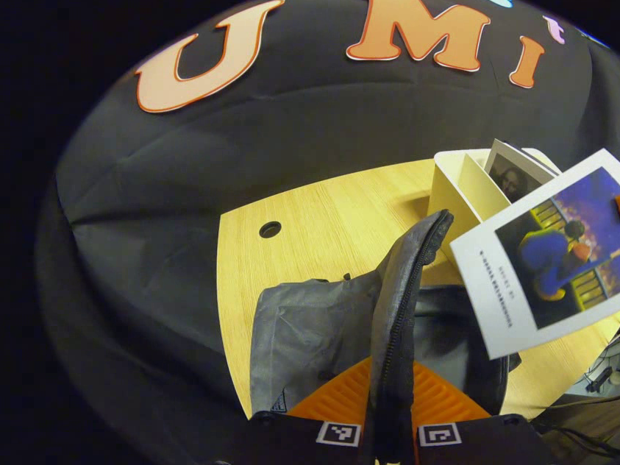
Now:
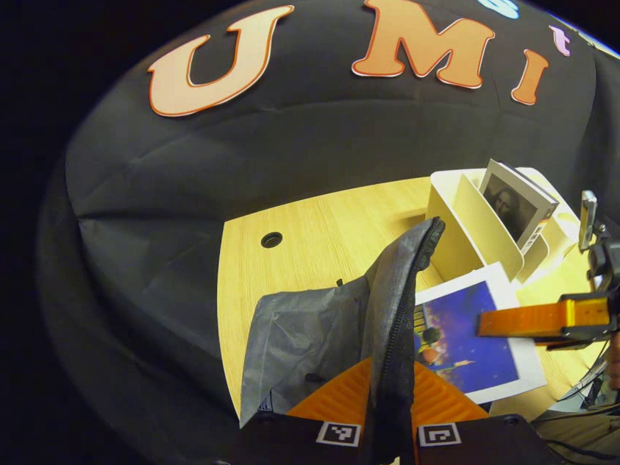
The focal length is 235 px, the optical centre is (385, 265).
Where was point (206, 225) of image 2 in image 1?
[202, 219]
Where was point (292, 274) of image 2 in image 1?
[293, 263]
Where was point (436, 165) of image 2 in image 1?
[437, 146]
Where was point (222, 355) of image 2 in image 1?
[225, 352]
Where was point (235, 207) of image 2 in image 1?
[231, 199]
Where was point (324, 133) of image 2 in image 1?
[320, 117]
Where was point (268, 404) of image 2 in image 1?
[281, 404]
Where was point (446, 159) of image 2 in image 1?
[447, 141]
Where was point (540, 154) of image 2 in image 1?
[540, 136]
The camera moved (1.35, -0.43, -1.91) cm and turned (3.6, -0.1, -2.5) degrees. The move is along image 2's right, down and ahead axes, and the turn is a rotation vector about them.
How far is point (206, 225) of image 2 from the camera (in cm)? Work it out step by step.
Match in image 1: (202, 219)
Lens distortion: too large to triangulate
Depth by eye: about 52.3 cm
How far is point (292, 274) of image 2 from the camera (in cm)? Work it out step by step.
Match in image 1: (293, 263)
Lens distortion: small
With the camera's turn undone = (293, 263) rotated by (-3.6, 0.1, 2.5) degrees = (293, 274)
Parallax in x = 293 - 292 = 1 px, too small to triangulate
Depth by eye: about 46.7 cm
